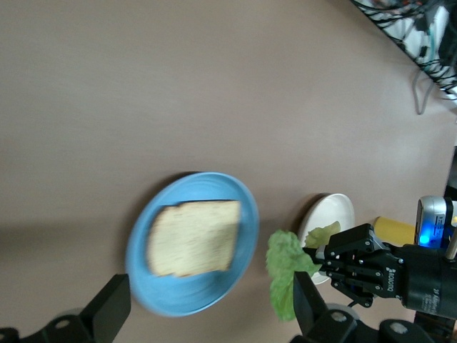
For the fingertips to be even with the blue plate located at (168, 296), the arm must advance 19 centimeters.
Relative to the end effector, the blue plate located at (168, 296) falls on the left.
